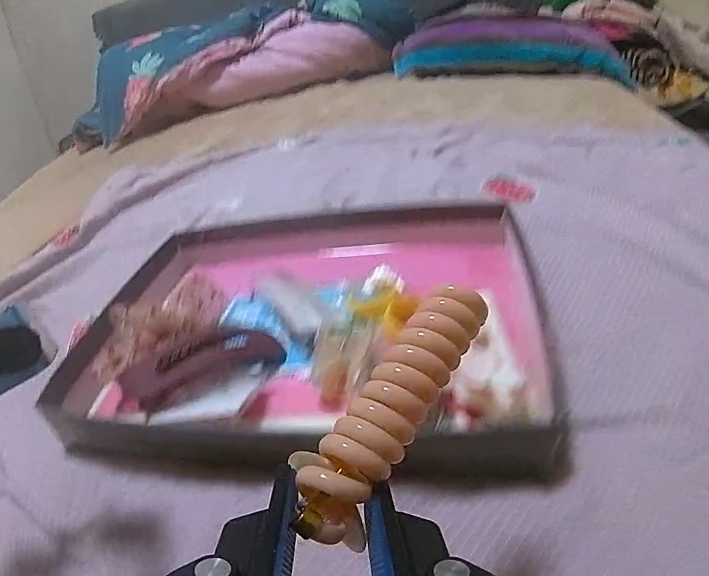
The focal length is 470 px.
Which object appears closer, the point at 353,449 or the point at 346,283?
the point at 353,449

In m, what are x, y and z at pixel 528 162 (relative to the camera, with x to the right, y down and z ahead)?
(0.202, -0.152, 0.506)

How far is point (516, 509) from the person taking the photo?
0.598ft

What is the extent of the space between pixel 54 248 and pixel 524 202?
0.561 meters

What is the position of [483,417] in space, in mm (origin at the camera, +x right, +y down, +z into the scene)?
(67, 65, 227)

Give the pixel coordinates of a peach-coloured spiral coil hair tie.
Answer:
[399, 390]

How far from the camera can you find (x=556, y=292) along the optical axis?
0.300 m

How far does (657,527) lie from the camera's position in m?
0.156

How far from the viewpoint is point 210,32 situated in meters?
1.214

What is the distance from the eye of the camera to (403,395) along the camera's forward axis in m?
0.110

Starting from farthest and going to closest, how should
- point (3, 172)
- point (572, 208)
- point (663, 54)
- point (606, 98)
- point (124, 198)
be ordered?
point (3, 172) → point (663, 54) → point (606, 98) → point (124, 198) → point (572, 208)

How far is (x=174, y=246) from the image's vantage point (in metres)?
0.420

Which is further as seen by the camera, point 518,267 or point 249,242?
point 249,242

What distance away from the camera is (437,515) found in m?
0.188

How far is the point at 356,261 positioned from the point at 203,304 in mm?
131

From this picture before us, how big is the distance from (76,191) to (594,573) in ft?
3.713

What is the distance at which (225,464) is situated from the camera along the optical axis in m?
0.228

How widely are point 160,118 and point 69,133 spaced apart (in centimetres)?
166.8
